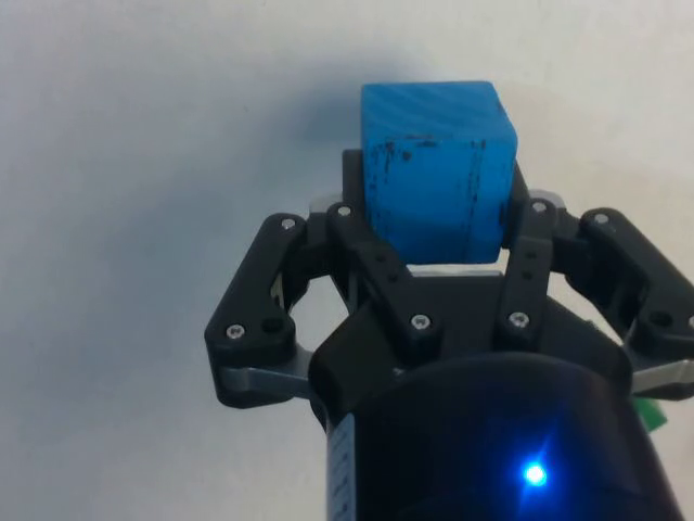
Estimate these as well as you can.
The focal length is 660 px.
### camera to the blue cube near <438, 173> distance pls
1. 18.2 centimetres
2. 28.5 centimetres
1

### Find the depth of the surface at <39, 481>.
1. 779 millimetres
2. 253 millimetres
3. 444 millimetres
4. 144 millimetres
3

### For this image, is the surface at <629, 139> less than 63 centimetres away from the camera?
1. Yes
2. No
1

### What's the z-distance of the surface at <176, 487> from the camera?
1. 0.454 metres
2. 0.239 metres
1

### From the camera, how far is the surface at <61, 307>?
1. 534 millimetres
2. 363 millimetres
2

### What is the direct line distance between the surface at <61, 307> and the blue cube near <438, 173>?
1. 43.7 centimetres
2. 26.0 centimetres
2

